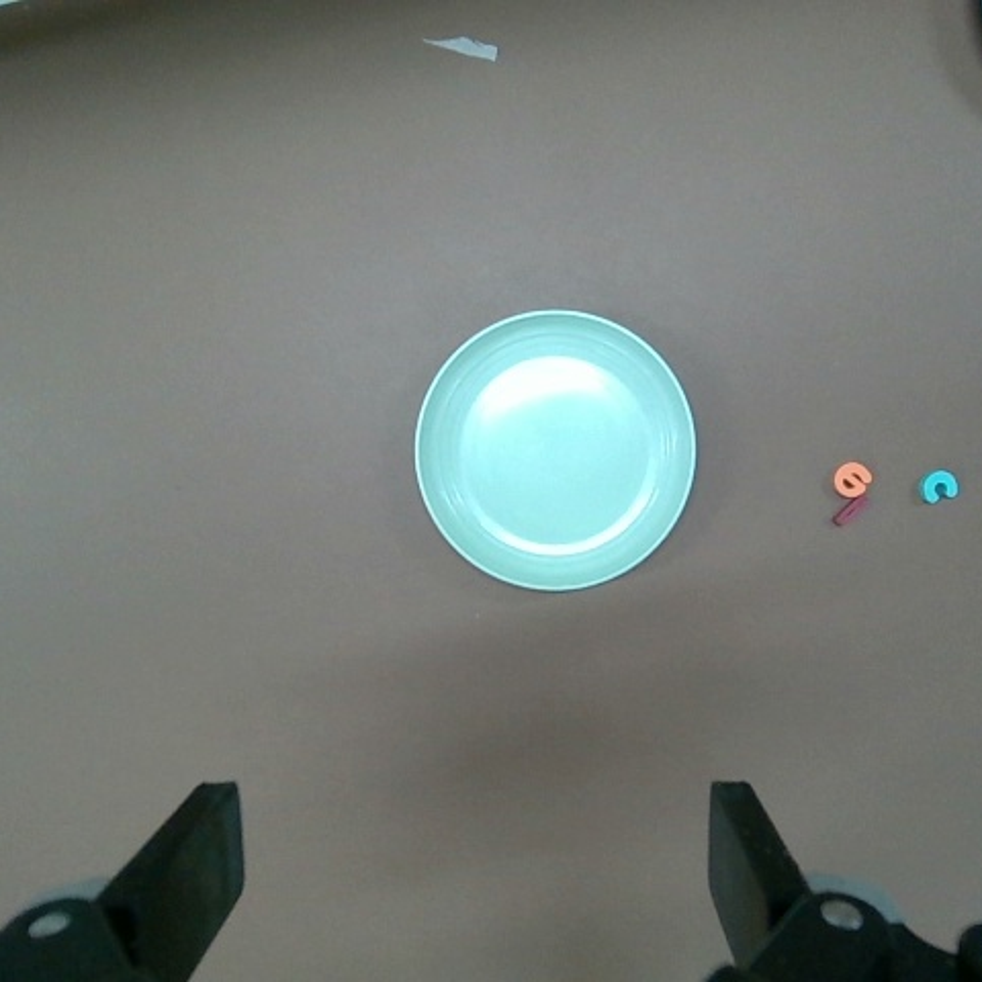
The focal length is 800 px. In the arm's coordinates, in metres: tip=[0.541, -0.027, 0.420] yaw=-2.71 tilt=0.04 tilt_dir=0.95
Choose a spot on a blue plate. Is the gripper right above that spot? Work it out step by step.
Blue plate: pixel (555, 428)
Going straight down, the gripper lands at: (532, 523)
Gap right in the image ≈ 0.017 m
Gap up in the image ≈ 0.069 m
Image right, in the arm's axes = (cos(yaw), sin(yaw)) = (cos(-2.71), sin(-2.71)) = (-0.908, -0.418)
Image up, in the arm's axes = (-sin(yaw), cos(yaw)) = (0.418, -0.908)
Move = gap right · image right + gap up · image up = 0.017 · (-0.908, -0.418) + 0.069 · (0.418, -0.908) = (0.013, -0.070) m
Goal = tip + move = (0.541, -0.027) + (0.013, -0.070) = (0.554, -0.097) m
Distance to move = √(0.013² + (-0.070)²) = 0.071 m
Lined up (within 0.02 m)? 0.071 ≥ 0.02, so no
